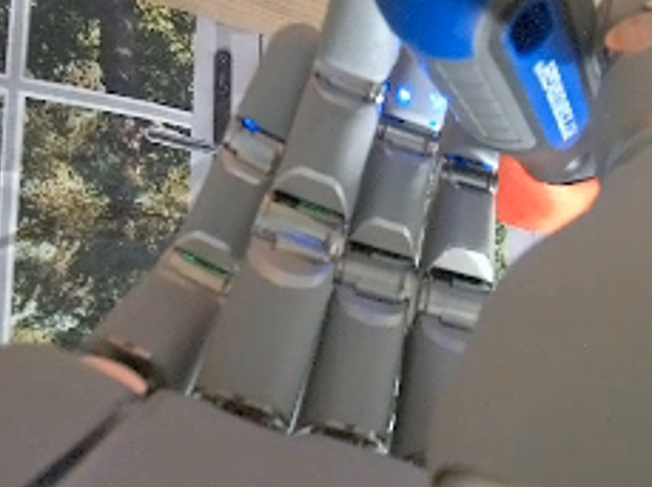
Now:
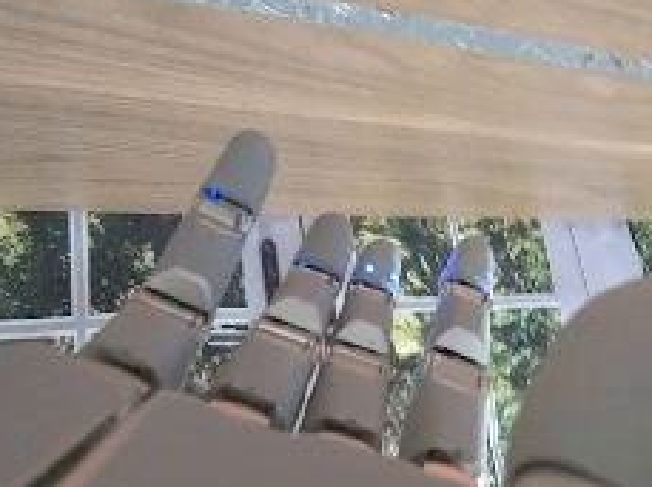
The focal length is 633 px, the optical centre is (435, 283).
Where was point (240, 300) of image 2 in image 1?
[186, 103]
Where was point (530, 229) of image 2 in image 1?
hidden
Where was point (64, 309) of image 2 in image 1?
out of view
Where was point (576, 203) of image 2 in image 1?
hidden
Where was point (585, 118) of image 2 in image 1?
out of view
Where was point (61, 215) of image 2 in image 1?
out of view
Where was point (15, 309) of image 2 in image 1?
out of view
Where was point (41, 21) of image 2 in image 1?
out of view
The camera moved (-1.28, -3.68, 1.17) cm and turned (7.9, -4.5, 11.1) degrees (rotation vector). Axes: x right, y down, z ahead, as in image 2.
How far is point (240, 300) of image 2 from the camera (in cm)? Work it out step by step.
In image 1: (186, 103)
Lens distortion: small, but non-square pixels can throw off triangulation
Depth by eye: about 51.2 cm
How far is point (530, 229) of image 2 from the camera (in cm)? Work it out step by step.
In image 1: hidden, so can't triangulate
Depth by eye: about 69.7 cm
